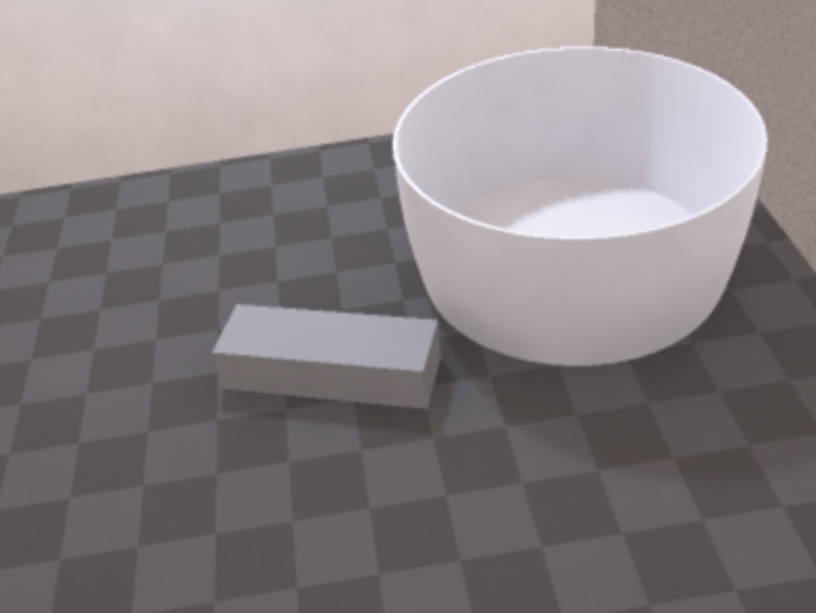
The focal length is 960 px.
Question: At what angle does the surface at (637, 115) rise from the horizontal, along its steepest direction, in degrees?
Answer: 85

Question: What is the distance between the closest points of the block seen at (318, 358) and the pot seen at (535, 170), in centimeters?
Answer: 1.7

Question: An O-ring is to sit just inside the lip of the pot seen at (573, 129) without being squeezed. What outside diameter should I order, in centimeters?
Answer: 20.3

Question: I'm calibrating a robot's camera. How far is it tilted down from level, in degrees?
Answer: 40

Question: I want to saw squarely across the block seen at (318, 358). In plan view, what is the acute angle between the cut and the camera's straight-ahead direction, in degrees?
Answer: 12

